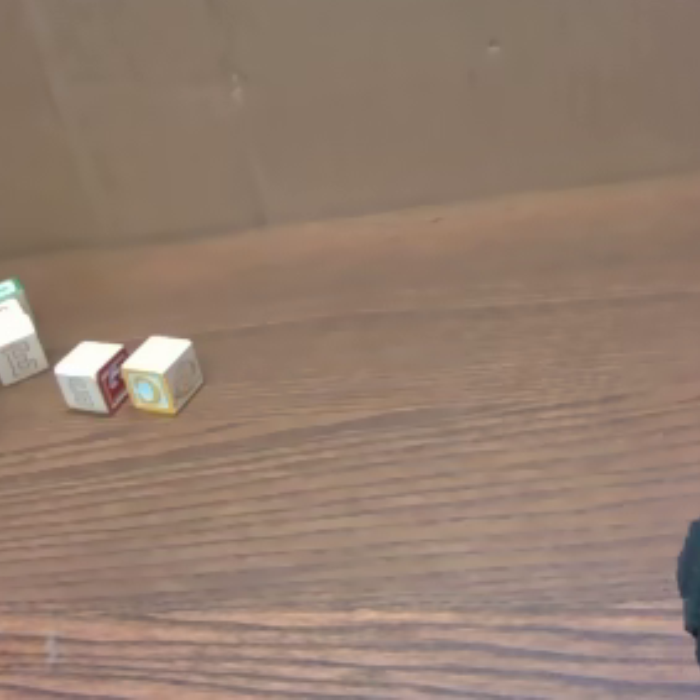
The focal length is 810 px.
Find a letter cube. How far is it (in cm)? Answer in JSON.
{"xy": [162, 369], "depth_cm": 43.2}
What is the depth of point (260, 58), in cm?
59.7
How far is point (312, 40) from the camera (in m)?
0.58
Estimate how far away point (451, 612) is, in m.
0.29
